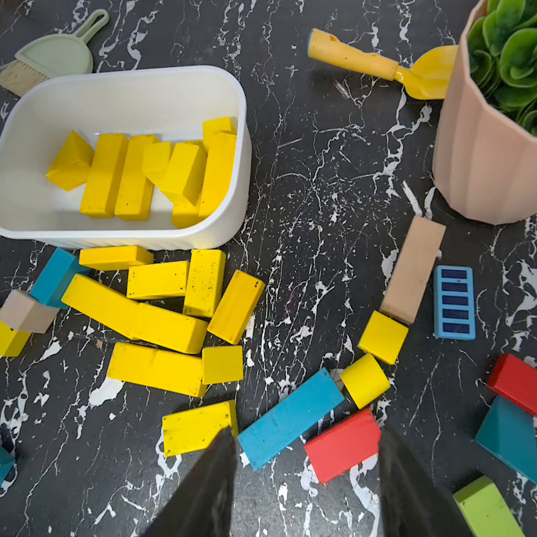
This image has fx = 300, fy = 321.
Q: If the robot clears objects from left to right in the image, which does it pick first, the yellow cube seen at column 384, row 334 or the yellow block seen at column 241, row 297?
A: The yellow block
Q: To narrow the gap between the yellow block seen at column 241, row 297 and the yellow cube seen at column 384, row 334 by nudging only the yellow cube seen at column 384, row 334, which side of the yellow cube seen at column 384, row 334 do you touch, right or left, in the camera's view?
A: Right
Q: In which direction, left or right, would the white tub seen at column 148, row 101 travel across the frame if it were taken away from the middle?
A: Left
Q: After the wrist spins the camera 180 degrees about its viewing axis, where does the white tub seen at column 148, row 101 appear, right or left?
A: Right
